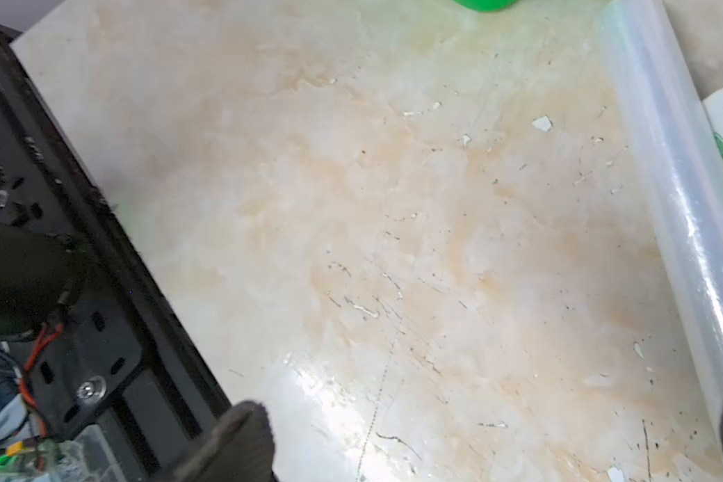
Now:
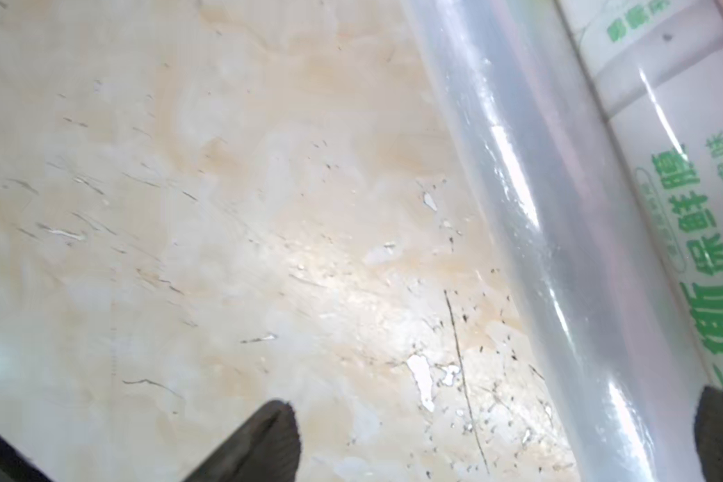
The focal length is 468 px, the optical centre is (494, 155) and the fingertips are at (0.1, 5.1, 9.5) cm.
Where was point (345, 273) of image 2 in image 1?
[568, 388]
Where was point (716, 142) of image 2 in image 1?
out of view
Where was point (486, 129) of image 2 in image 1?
[708, 300]
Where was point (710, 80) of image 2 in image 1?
out of view
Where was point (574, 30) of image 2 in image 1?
out of view
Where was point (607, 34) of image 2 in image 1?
out of view
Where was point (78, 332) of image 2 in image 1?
[353, 386]
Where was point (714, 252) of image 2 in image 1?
out of view
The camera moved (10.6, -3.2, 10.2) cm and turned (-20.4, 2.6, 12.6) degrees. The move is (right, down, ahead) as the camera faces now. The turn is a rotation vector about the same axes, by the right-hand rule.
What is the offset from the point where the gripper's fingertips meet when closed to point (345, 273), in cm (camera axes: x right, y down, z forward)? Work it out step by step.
Match in image 1: (568, 388)
Lens distortion: small
Corrected for the turn = (568, 388) rotated by (20.4, -2.6, -12.6) degrees = (567, 188)
Disparity in x = 567 − 345 = 222 px
Pixels from centre = 567 − 494 = 73 px
Depth = (focal length × move right − pixels from centre × move ahead) ÷ disparity = (468 × 10.6 − 73 × 10.2) ÷ 222 = (4960.8 − 744.6) ÷ 222 = 4216.2 ÷ 222 = 19.0 cm
Right of the camera ≈ -6.1 cm
Down from the camera ≈ 4.5 cm
From the fingertips = (right, down, depth) − fingertips = (-6.1, 4.5, 19.0) − (0.1, 5.1, 9.5) = (-6.2, -0.6, 9.5) cm
Between the fingers? no
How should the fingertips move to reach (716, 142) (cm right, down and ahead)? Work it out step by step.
Match in image 1: out of view, so can't triangulate
Depth ≈ 12.7 cm
Right of the camera = (x − centre x) × depth ÷ focal length = (716 − 494) × 12.7 ÷ 468 = 6.0 cm
Down from the camera = (y − centre y) × depth ÷ focal length = (142 − 155) × 12.7 ÷ 468 = -0.4 cm
From the fingertips = (right, down, depth) − fingertips = (6.0, -0.4, 12.7) − (0.1, 5.1, 9.5) = (5.9, -5.5, 3.2) cm
Between the fingers? no
